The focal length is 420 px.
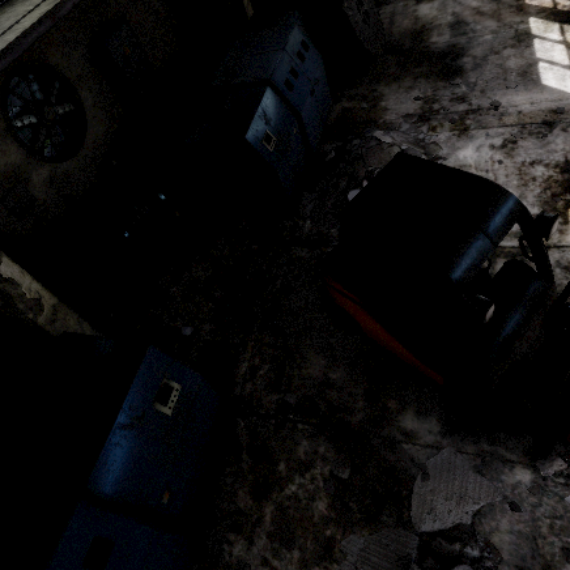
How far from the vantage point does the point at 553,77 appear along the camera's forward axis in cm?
778

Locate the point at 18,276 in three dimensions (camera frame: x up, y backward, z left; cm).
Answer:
(14, -536, 360)

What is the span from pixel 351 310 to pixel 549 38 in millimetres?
7634

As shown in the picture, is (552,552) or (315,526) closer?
(552,552)

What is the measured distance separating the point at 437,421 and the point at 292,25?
24.9 ft

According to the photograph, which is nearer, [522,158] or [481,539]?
[481,539]

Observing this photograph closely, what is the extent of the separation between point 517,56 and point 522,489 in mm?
7997

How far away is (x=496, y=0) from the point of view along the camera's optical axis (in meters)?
9.83

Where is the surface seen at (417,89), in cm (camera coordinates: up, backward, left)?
(419, -871, -276)

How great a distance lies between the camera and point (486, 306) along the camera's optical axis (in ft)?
11.4

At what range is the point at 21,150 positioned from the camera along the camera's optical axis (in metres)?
8.17

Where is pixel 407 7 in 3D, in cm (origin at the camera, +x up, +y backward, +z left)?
(758, -1090, -327)

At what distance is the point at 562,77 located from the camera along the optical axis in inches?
304

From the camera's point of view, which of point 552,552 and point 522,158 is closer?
point 552,552

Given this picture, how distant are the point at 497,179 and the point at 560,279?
1.97 metres

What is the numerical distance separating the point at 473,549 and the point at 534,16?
33.6 feet

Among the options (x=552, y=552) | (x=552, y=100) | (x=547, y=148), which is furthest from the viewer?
(x=552, y=100)

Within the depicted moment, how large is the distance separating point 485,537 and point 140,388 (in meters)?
3.65

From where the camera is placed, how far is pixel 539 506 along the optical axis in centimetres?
448

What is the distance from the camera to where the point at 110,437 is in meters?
4.10

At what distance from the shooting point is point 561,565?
13.9 ft

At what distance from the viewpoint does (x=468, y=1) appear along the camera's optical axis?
10.2 m

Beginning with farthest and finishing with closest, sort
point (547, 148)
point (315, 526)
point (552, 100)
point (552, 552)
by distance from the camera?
point (552, 100) > point (547, 148) > point (315, 526) > point (552, 552)
